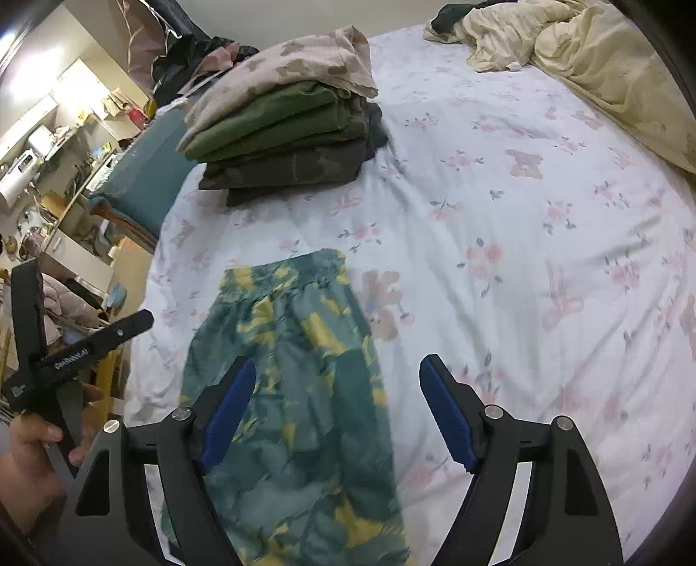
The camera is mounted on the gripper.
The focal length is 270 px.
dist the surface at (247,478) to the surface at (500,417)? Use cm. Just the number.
23.5
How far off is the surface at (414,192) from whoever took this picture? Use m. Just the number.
0.279
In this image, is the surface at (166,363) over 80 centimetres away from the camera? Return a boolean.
false
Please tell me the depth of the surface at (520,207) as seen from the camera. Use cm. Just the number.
21.0
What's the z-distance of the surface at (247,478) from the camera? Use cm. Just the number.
19.9
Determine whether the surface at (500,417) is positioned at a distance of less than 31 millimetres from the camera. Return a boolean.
false
